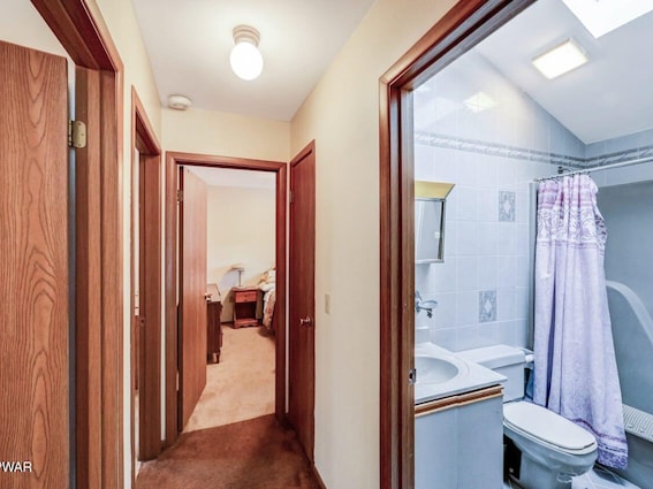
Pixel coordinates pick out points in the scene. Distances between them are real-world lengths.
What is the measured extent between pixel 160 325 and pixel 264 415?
1.18 metres

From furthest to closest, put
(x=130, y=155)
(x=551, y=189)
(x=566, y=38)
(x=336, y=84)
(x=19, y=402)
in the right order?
(x=551, y=189) → (x=566, y=38) → (x=336, y=84) → (x=130, y=155) → (x=19, y=402)

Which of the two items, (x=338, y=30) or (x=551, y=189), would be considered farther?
(x=551, y=189)

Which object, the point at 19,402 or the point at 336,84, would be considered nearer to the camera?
the point at 19,402

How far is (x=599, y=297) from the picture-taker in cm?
203

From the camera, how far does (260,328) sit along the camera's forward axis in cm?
489

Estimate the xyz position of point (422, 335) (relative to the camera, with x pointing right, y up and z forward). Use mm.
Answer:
(607, -584, 1889)

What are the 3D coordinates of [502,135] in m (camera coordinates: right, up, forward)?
(1.27, 0.79, 2.15)

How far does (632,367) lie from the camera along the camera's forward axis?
2139 millimetres

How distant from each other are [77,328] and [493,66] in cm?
278

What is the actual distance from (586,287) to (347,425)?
1.90m

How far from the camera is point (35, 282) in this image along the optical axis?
809 millimetres

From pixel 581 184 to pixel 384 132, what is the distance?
6.00 ft

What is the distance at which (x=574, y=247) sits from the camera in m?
2.12

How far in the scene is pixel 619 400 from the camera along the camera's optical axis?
1949mm

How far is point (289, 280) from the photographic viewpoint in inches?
91.6

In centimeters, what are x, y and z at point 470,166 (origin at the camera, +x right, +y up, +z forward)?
(97, 53, 202)

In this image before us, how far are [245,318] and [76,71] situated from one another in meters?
4.64

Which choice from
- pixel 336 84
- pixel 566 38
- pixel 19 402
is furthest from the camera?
pixel 566 38

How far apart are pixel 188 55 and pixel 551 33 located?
2168 mm

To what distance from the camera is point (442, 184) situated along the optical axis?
1841 mm

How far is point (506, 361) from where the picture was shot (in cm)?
194

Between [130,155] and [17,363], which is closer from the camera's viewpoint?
[17,363]
